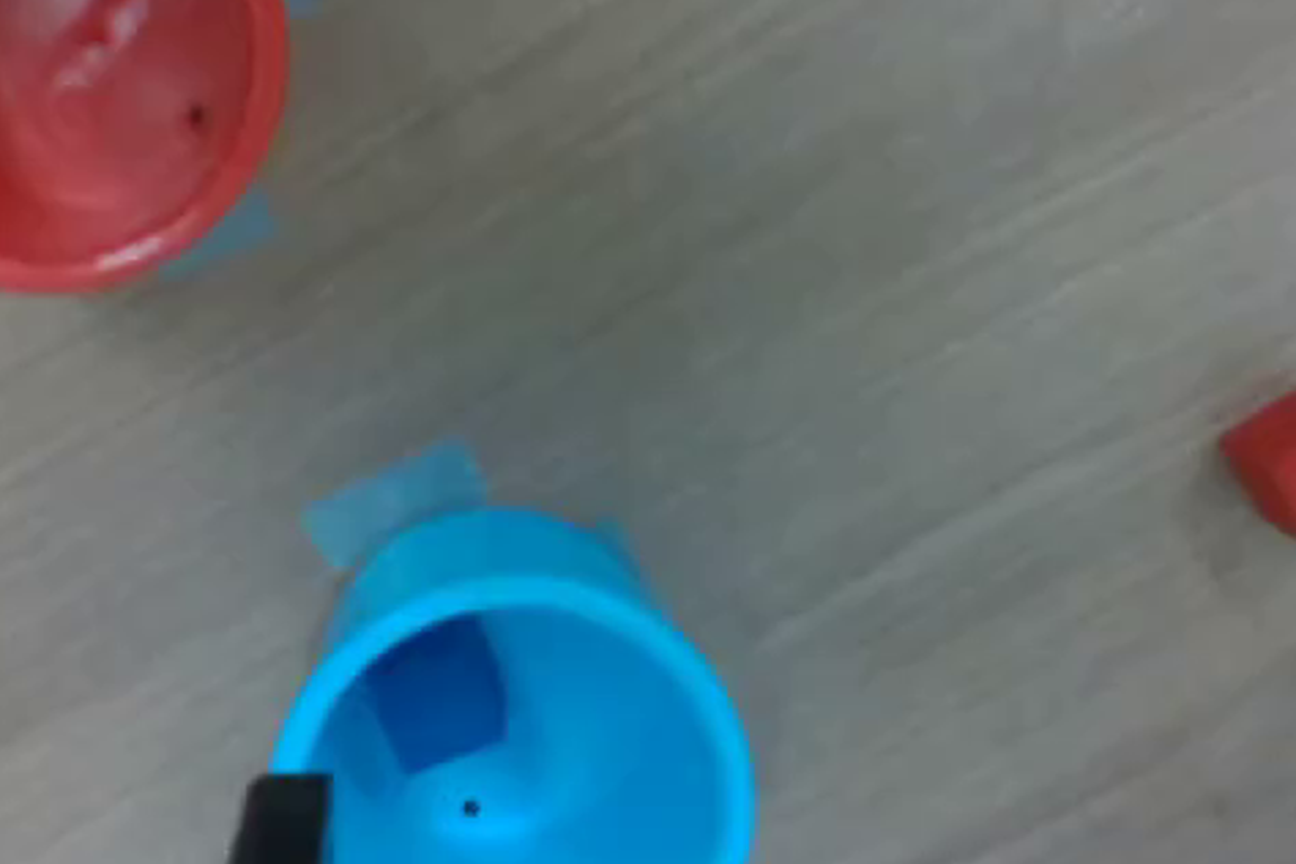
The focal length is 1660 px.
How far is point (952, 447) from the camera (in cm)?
41.3
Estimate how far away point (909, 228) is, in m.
0.403
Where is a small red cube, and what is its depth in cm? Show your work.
Location: (1280, 449)
Edges: (1279, 397), (1279, 526)
Size in the image = 526 - 397 = 129 px
Real size ≈ 3.1 cm
Depth = focal length * real size / size in the image = 1660 * 3.1 / 129 = 39.9 cm
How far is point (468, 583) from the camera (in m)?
0.342
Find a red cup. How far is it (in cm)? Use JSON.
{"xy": [31, 25], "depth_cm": 37.9}
